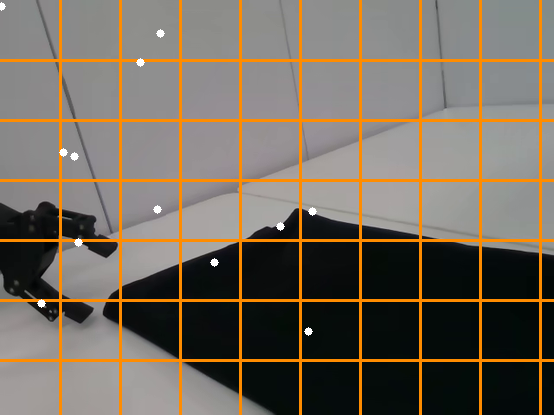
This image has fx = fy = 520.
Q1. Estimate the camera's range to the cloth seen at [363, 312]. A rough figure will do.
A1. 41 cm

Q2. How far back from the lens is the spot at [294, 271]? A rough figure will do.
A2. 50 cm

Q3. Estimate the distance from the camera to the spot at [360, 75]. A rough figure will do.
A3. 102 cm

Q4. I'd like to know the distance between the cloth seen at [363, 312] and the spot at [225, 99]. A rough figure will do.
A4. 55 cm

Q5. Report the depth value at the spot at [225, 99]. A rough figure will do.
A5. 86 cm

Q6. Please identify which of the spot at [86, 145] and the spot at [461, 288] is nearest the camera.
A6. the spot at [461, 288]

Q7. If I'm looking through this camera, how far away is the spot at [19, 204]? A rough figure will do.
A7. 70 cm

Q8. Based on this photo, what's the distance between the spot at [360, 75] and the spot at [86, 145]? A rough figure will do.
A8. 54 cm

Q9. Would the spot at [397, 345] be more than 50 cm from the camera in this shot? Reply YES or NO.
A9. NO

